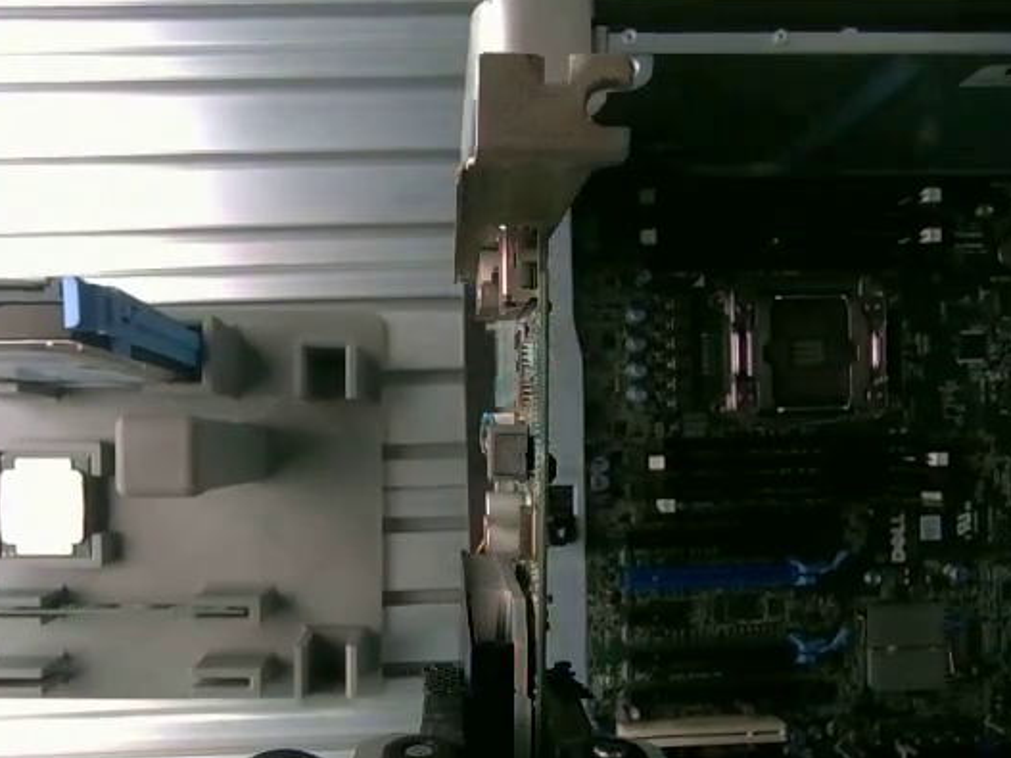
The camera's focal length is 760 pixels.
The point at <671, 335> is 1.9 cm above the table.
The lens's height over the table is 41.1 cm.
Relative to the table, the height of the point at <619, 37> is 16.6 cm.
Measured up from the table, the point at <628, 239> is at 1.8 cm.
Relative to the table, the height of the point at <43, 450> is 1.6 cm.
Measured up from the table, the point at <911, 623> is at 1.8 cm.
